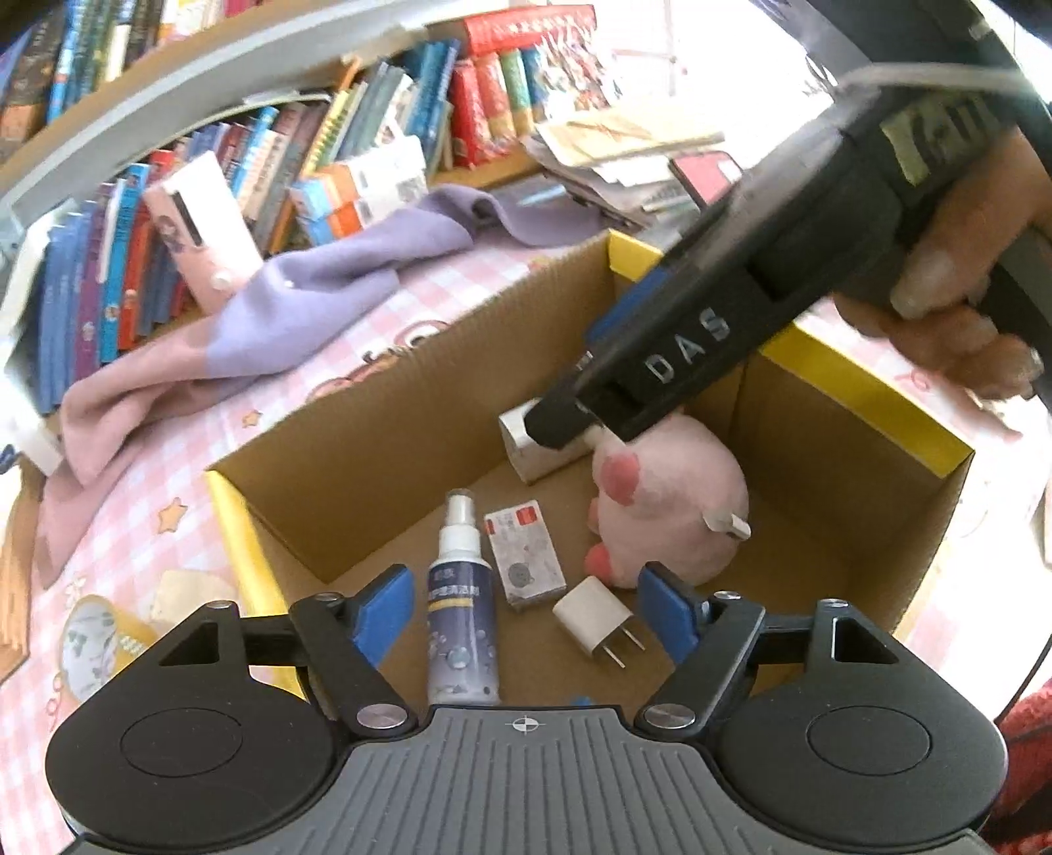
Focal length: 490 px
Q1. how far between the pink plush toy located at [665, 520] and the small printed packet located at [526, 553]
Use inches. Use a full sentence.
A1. The distance from the pink plush toy located at [665, 520] to the small printed packet located at [526, 553] is 3.4 in.

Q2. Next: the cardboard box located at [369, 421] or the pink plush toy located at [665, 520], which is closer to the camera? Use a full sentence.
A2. From the camera's viewpoint, the closer of the cardboard box located at [369, 421] and the pink plush toy located at [665, 520] is the pink plush toy.

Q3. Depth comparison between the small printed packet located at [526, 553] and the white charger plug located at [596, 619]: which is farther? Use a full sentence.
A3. In terms of distance to the camera, between the small printed packet located at [526, 553] and the white charger plug located at [596, 619] the larger belongs to the small printed packet.

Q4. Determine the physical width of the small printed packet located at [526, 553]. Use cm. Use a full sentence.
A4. To grasp the small printed packet located at [526, 553], the gripper must open about 3.1 cm.

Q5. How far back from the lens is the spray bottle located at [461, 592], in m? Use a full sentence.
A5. The spray bottle located at [461, 592] appears at a camera distance of 0.227 m.

